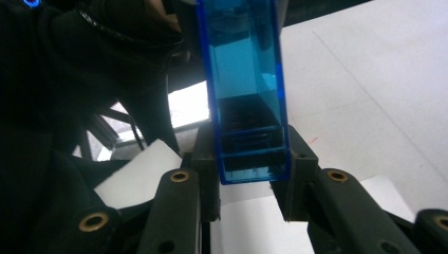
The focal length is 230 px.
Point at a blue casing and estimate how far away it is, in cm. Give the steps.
Position in the image: (245, 90)
Edges: (208, 93), (283, 86)
Apparent size = √((283 − 208)² + (93 − 86)²) = 75 px
Physical size ≈ 2.6 cm
Depth = focal length × physical size ÷ apparent size = 230 × 2.6 ÷ 75 = 8.0 cm
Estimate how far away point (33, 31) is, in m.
0.264
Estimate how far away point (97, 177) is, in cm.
31.3
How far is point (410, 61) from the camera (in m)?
0.283
